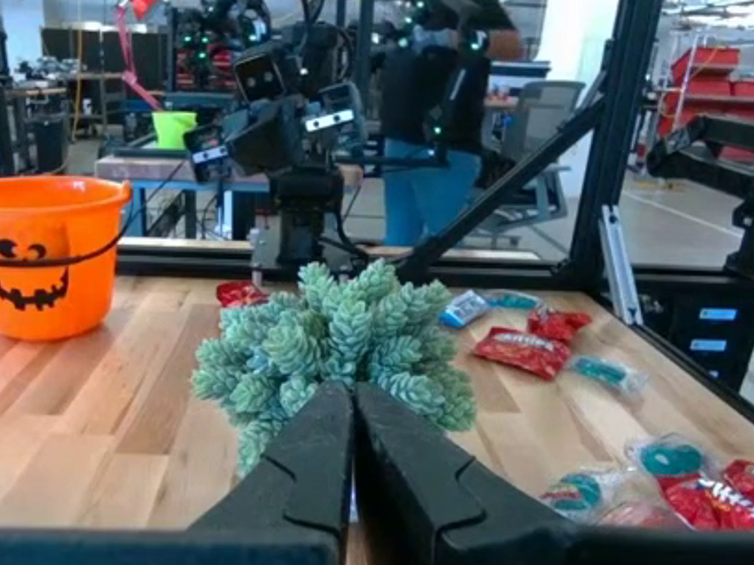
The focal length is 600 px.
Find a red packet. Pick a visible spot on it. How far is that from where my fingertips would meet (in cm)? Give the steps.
Where the fingertips would meet: pixel (356, 413), depth ~ 11.0 cm
Red packet: pixel (515, 349), depth ~ 57.9 cm
Ahead = object depth - fingertip depth = 57.9 - 11.0 = 46.9 cm
Right of the fingertips ~ 19.8 cm
Down from the fingertips ~ 2.0 cm
Total distance = sqrt(ahead**2 + right**2 + down**2) = sqrt(46.9**2 + 19.8**2 + 2.0**2) = 50.9 cm
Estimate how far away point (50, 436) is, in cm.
42.6
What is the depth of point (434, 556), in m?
0.06
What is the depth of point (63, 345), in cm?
56.5
